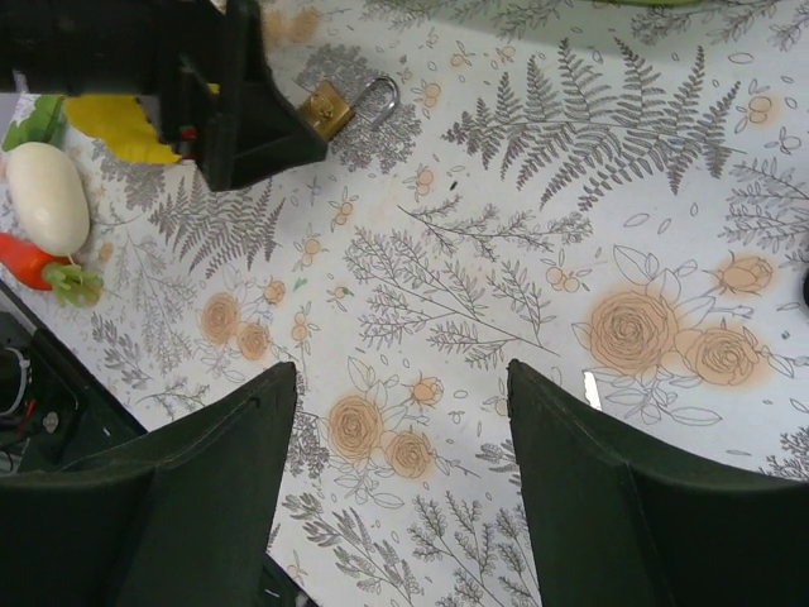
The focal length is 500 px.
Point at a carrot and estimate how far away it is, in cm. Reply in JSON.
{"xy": [38, 259], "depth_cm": 45.5}
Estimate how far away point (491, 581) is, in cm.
26.2
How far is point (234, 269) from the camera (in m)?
0.383
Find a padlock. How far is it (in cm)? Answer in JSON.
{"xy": [331, 108], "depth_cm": 34.9}
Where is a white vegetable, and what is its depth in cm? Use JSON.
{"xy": [48, 197], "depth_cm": 44.9}
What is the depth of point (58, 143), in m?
0.534
